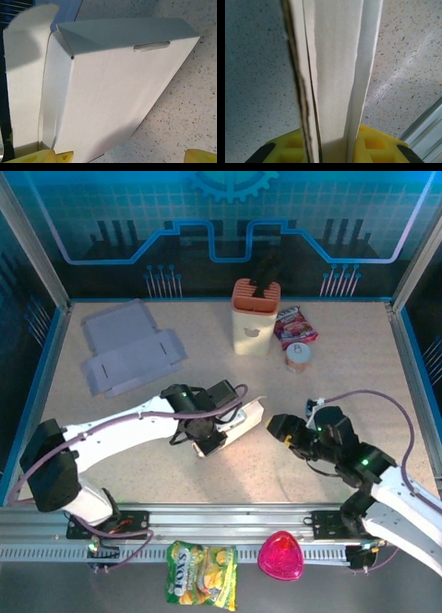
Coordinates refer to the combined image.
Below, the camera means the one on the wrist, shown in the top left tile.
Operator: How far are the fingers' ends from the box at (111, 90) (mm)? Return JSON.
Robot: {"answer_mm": 70}
